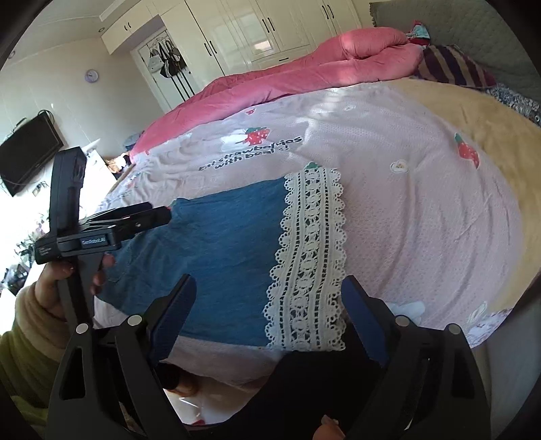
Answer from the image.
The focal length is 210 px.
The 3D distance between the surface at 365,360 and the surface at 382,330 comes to 9 cm.
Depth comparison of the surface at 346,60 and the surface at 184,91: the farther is the surface at 184,91.
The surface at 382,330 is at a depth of 6 cm.
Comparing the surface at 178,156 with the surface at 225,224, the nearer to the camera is the surface at 225,224.
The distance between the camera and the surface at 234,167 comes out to 42 cm.
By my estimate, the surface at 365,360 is 12 cm from the camera.
